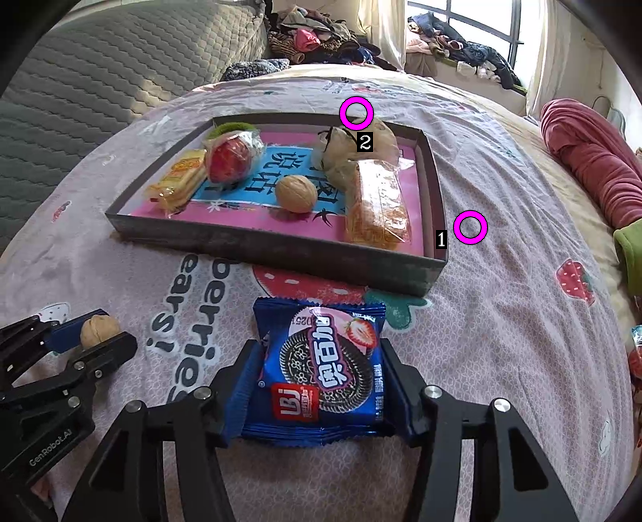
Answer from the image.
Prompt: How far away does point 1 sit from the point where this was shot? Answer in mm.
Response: 187 mm.

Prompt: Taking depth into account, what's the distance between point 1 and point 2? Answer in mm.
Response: 276 mm.

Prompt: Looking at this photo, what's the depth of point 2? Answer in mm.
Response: 331 mm.

